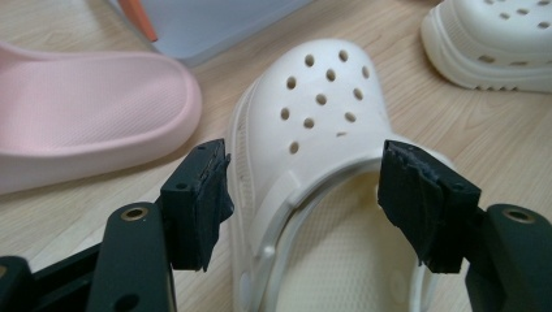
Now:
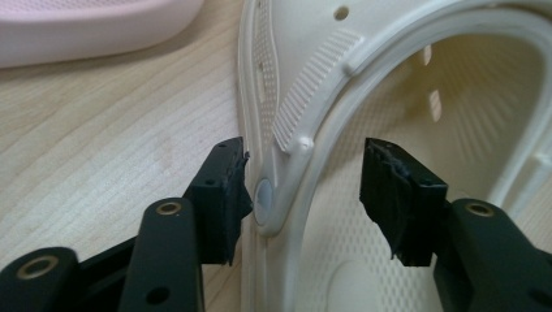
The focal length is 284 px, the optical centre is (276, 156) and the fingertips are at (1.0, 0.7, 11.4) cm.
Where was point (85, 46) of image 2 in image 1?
[107, 165]
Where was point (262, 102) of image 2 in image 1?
[243, 206]
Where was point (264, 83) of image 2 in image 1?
[244, 193]
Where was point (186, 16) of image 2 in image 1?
[188, 133]
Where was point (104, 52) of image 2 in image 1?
[122, 167]
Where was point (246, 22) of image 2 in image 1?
[231, 138]
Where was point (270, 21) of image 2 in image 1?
[247, 147]
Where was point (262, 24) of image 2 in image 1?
[242, 146]
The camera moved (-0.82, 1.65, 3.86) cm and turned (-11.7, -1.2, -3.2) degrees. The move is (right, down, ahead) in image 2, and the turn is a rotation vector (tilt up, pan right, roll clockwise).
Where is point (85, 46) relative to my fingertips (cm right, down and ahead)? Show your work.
In image 1: (107, 165)
Lens distortion: small
With the camera's turn undone = (107, 165) rotated by (11.7, 1.2, 3.2) degrees = (113, 97)
Parallax in y = 97 − 46 = 51 px
Pixels from centre = 97 − 156 = -59 px
Depth = (focal length × move down − pixels from centre × move ahead) ÷ parallax = (284 × 1.65 − (-59) × 3.86) ÷ 51 = (468.6 − (-227.74)) ÷ 51 = 696.34 ÷ 51 = 13.7 cm
Right of the camera = (x − centre x) × depth ÷ focal length = (85 − 276) × 13.7 ÷ 284 = -9.2 cm
Down from the camera = (y − centre y) × depth ÷ focal length = (46 − 156) × 13.7 ÷ 284 = -5.3 cm
Offset = (right, down, depth) − fingertips = (-9.2, -5.3, 13.7) − (1.0, 0.7, 11.4) = (-10.2, -6.0, 2.3) cm
Would closing now pinch that exact spot? no
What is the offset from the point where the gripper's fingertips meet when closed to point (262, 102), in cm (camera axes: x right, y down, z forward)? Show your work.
In image 1: (243, 206)
Lens distortion: small
With the camera's turn undone = (243, 206) rotated by (11.7, 1.2, 3.2) degrees = (248, 146)
Parallax in y = 146 − 102 = 44 px
Pixels from centre = 146 − 156 = -10 px
Depth = (focal length × move down − pixels from centre × move ahead) ÷ parallax = (284 × 1.65 − (-10) × 3.86) ÷ 44 = (468.6 − (-38.6)) ÷ 44 = 507.2 ÷ 44 = 11.5 cm
Right of the camera = (x − centre x) × depth ÷ focal length = (262 − 276) × 11.5 ÷ 284 = -0.6 cm
Down from the camera = (y − centre y) × depth ÷ focal length = (102 − 156) × 11.5 ÷ 284 = -2.2 cm
Offset = (right, down, depth) − fingertips = (-0.6, -2.2, 11.5) − (1.0, 0.7, 11.4) = (-1.6, -2.9, 0.1) cm
Would closing now pinch that exact spot? no
